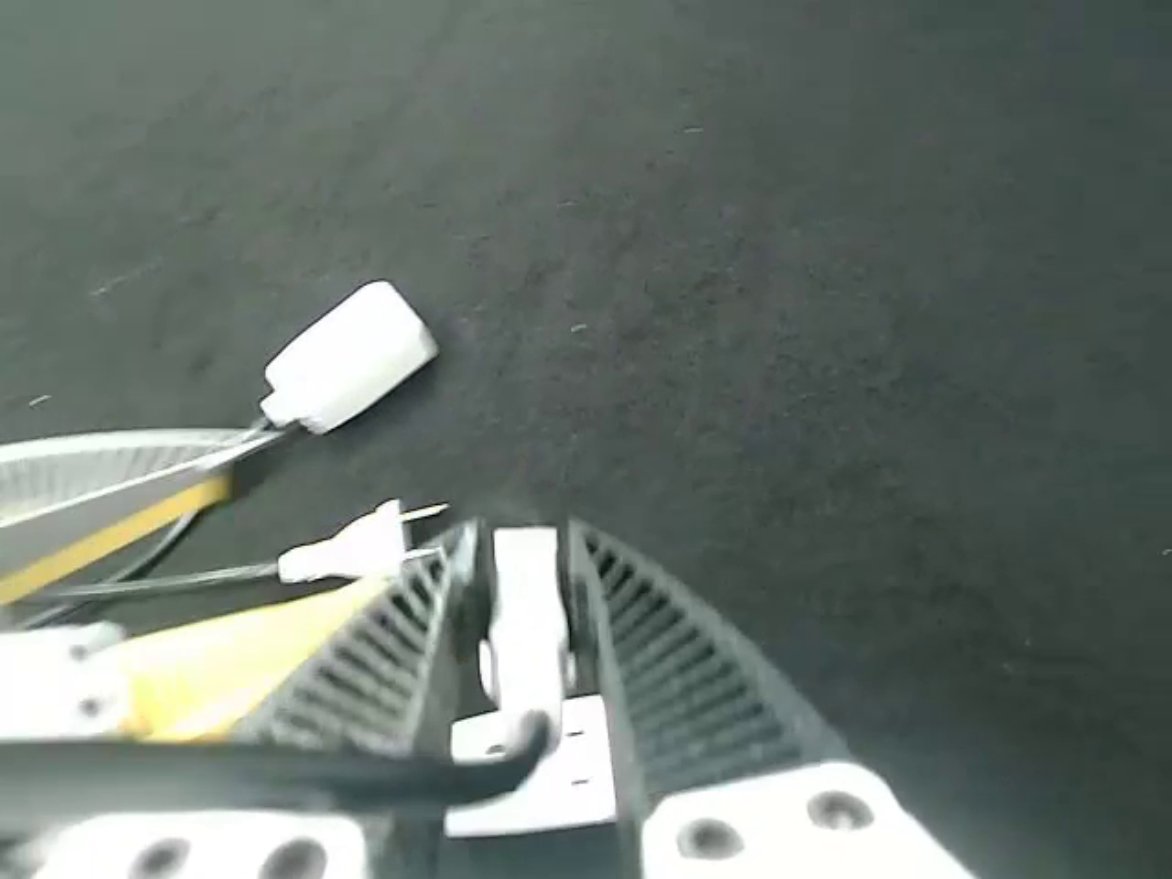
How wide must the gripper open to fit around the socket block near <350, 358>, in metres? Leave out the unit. 0.037
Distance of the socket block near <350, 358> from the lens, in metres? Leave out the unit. 0.289
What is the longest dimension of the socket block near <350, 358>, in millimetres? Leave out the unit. 64
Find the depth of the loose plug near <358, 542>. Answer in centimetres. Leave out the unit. 26.8
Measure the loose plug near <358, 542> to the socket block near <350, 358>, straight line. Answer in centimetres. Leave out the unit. 6.5
